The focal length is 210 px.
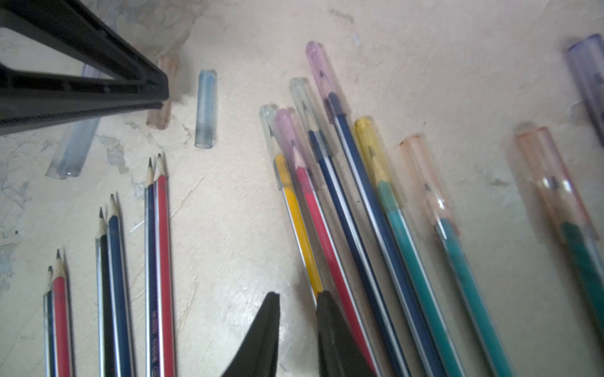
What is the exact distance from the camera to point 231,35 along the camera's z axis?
0.479ft

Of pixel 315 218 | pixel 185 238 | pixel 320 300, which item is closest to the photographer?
pixel 320 300

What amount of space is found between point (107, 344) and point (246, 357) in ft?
0.42

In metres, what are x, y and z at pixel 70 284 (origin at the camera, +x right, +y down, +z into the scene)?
(-0.159, 0.063, 0.147)

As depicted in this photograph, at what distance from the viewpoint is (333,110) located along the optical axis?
115 millimetres

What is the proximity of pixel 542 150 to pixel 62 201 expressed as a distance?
0.976ft

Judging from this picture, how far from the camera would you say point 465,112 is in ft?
0.35

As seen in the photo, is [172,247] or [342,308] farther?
[172,247]

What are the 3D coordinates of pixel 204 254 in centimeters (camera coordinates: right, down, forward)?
(-5.6, 3.8, 12.8)

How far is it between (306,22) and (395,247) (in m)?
0.14

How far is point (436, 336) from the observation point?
0.09 m

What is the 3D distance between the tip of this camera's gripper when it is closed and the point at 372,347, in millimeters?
40

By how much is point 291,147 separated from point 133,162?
11.7 cm

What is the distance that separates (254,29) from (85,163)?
0.512 ft

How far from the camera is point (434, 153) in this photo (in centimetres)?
10.7

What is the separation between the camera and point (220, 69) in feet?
0.47

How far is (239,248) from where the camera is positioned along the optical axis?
0.404ft

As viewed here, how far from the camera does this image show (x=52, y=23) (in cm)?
9.5

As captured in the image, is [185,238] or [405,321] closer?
[405,321]

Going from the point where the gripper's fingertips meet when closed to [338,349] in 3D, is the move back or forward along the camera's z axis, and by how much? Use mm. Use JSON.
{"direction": "back", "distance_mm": 31}

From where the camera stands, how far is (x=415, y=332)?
94 mm

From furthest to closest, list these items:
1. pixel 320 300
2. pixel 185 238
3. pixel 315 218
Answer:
pixel 185 238, pixel 315 218, pixel 320 300

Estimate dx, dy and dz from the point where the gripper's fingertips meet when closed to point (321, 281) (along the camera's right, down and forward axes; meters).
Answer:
(0.011, -0.006, 0.013)

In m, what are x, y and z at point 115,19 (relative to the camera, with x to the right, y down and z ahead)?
(-0.151, -0.129, 0.174)

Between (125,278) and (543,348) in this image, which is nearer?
(543,348)

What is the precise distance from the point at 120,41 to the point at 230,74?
0.06 m

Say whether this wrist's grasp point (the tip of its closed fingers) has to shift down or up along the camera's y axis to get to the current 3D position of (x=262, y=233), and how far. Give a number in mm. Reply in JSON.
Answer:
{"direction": "up", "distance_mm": 26}
